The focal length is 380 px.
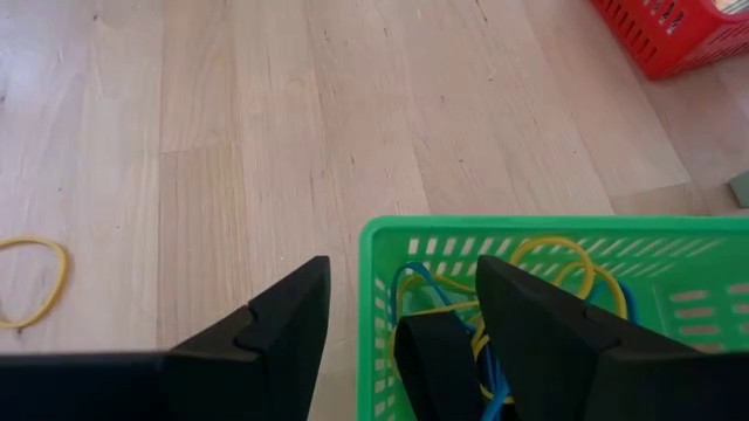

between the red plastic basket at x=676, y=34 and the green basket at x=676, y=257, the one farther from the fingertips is the red plastic basket.
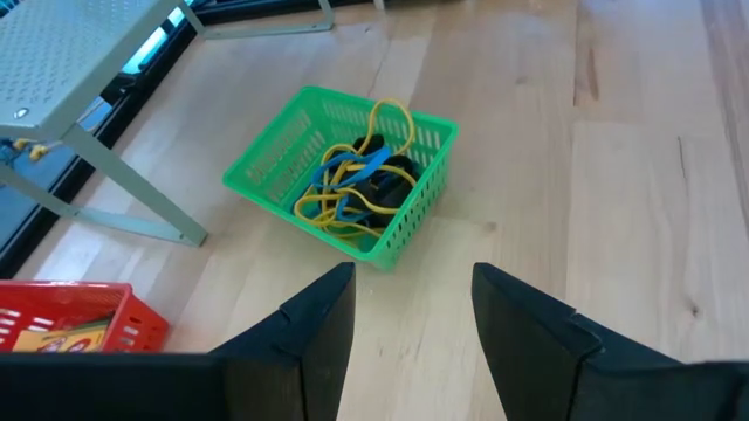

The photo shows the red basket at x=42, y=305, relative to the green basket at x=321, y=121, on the left.
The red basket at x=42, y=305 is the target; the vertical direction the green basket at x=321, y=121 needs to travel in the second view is down.
